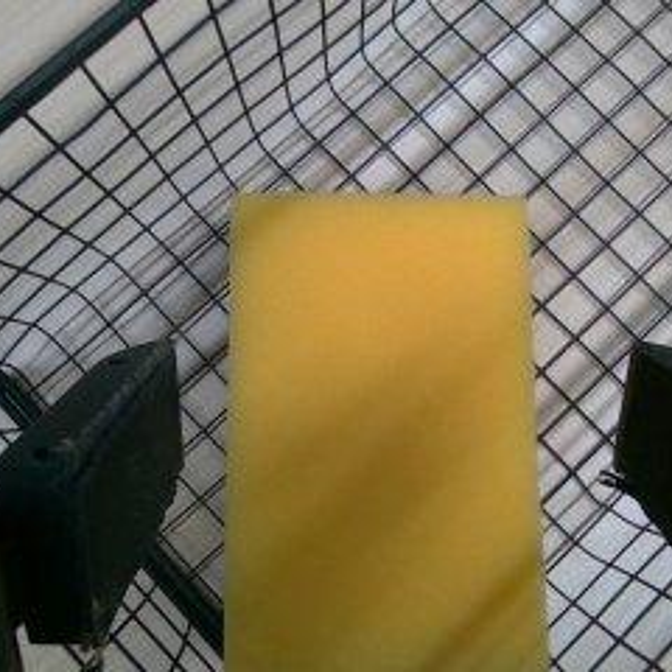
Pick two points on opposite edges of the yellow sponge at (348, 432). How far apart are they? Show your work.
Actual span ≈ 6.6 cm
Edge pixels: (231, 432), (533, 432)
Span in pixels = 533 - 231 = 302 px
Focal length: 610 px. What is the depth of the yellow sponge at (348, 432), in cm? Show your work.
Depth = focal length * actual span / span in pixels = 610 * 6.6 / 302 = 13.3 cm
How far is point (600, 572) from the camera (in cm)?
16.3
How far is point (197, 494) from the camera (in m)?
0.16
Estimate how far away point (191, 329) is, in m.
0.17
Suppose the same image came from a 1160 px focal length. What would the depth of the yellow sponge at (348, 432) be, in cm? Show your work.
Depth = focal length * actual span / span in pixels = 1160 * 6.6 / 302 = 25.4 cm
